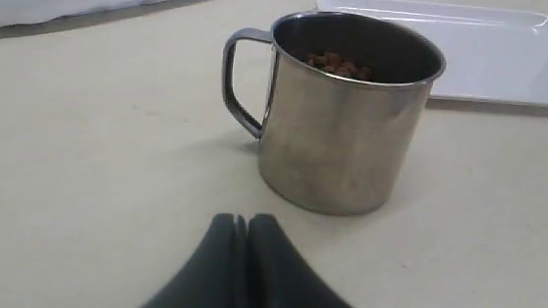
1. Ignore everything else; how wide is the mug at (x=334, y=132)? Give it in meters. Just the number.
0.102
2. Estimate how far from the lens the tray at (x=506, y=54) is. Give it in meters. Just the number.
0.433
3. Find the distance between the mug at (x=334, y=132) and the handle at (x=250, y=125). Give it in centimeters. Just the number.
6.4
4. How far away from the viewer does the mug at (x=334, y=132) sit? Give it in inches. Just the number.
8.4
